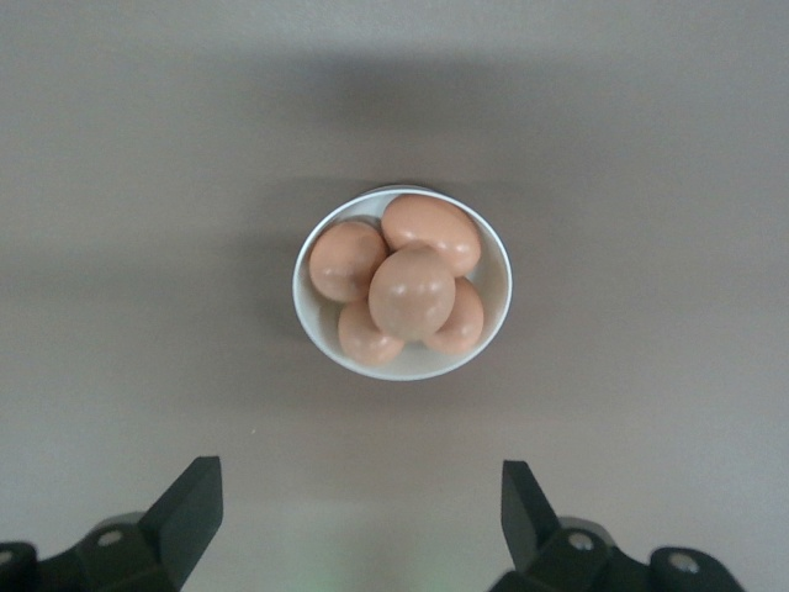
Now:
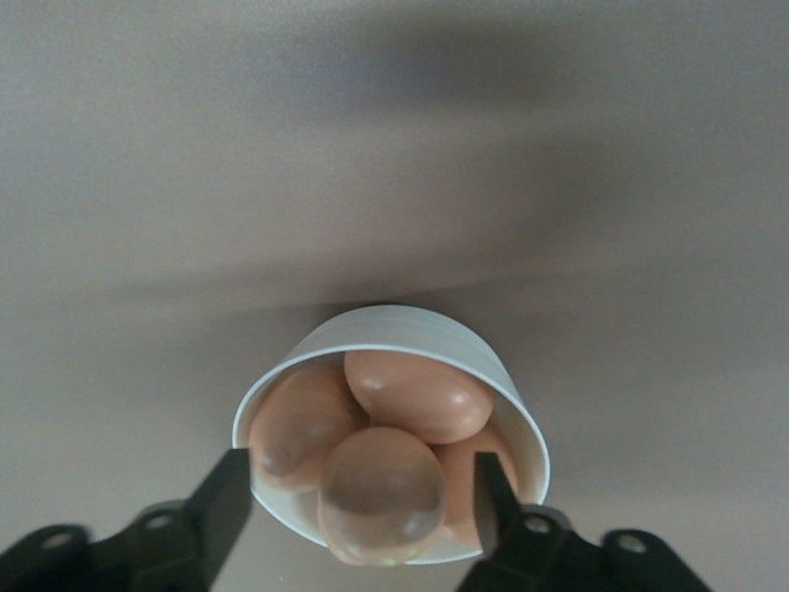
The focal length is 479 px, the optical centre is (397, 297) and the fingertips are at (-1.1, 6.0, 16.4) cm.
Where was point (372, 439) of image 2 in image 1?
[410, 255]
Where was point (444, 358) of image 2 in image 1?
[462, 208]
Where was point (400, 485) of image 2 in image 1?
[434, 289]
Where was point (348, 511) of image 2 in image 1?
[393, 306]
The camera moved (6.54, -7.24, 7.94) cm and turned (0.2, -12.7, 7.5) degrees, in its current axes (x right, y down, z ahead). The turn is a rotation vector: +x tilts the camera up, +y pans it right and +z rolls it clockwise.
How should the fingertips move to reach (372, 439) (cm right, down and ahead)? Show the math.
In image 1: (410, 255)
Lens distortion: small
Corrected for the turn = (410, 255) rotated by (-0.2, 12.7, -7.5) degrees = (513, 247)
Parallax in y = 247 − 439 = -192 px
Pixels from centre = 247 − 297 = -50 px
Depth = (focal length × move down − pixels from centre × move ahead) / parallax = (479 × (-7.24) − (-50) × 7.94) / (-192) = (-3467.96 − (-397)) / (-192) = -3070.96 / (-192) = 16.0 cm
Right of the camera = (x − centre x) × depth / focal length = (372 − 397) × 16.0 / 479 = -0.8 cm
Down from the camera = (y − centre y) × depth / focal length = (439 − 297) × 16.0 / 479 = 4.7 cm
Offset = (right, down, depth) − fingertips = (-0.8, 4.7, 16.0) − (-1.1, 6.0, 16.4) = (0.3, -1.3, -0.4) cm
Would the fingertips close on that exact spot? maybe
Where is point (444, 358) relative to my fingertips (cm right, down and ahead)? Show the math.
In image 1: (462, 208)
Lens distortion: small
Corrected for the turn = (462, 208) rotated by (-0.2, 12.7, -7.5) degrees = (562, 190)
Parallax in y = 190 − 358 = -168 px
Pixels from centre = 190 − 297 = -107 px
Depth = (focal length × move down − pixels from centre × move ahead) / parallax = (479 × (-7.24) − (-107) × 7.94) / (-168) = (-3467.96 − (-849.58)) / (-168) = -2618.38 / (-168) = 15.6 cm
Right of the camera = (x − centre x) × depth / focal length = (444 − 397) × 15.6 / 479 = 1.5 cm
Down from the camera = (y − centre y) × depth / focal length = (358 − 297) × 15.6 / 479 = 2.0 cm
Offset = (right, down, depth) − fingertips = (1.5, 2.0, 15.6) − (-1.1, 6.0, 16.4) = (2.6, -4.0, -0.8) cm
Would the fingertips close on that exact spot? no
